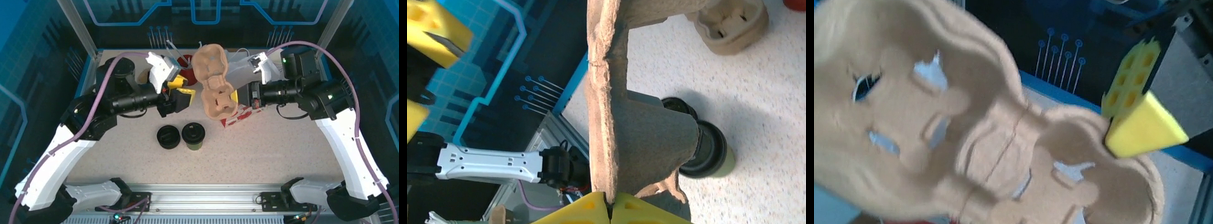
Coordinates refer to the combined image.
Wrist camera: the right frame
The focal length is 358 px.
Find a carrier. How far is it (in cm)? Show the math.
Pixel: (969, 147)
Edges: (919, 220), (1012, 59)
Span in the image = √((1012 - 919)² + (220 - 59)²) = 186 px
True span ≈ 9.1 cm
Depth = focal length · true span / span in the image = 358 · 9.1 / 186 = 17.5 cm
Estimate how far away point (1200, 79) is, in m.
0.182
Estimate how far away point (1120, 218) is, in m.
0.219
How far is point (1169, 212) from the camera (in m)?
0.660
